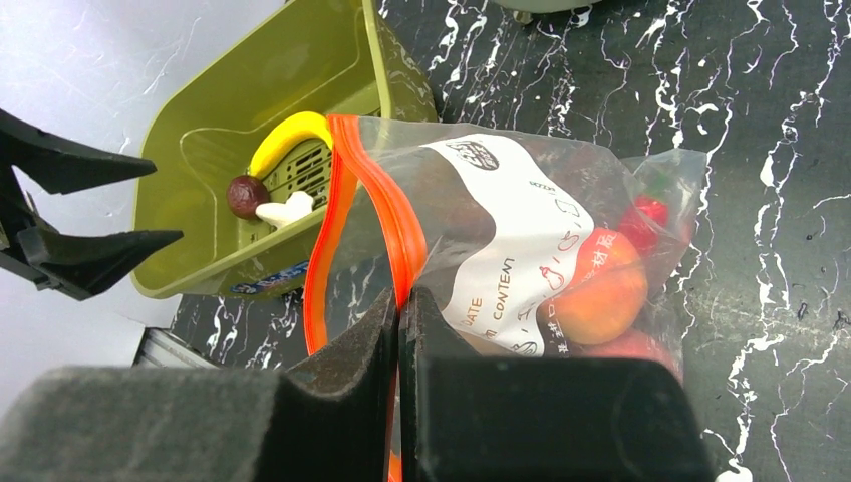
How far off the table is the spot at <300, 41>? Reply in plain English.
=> The spot at <300, 41> is 131 mm above the table.
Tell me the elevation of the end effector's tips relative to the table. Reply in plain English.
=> The tool tip's height over the table is 292 mm.
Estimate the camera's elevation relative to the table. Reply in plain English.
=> The camera is 415 mm above the table.
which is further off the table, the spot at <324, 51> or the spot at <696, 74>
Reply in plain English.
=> Of the spot at <324, 51> and the spot at <696, 74>, the spot at <324, 51> is higher.
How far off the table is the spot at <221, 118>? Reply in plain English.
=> Measured up from the table, the spot at <221, 118> is at 112 mm.
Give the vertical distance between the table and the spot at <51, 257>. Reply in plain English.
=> Measured up from the table, the spot at <51, 257> is at 312 mm.
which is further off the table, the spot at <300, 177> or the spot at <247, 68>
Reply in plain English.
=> Of the spot at <300, 177> and the spot at <247, 68>, the spot at <247, 68> is higher.
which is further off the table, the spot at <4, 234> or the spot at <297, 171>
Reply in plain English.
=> Of the spot at <4, 234> and the spot at <297, 171>, the spot at <4, 234> is higher.
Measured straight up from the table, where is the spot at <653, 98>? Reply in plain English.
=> The spot at <653, 98> is 0 mm above the table.
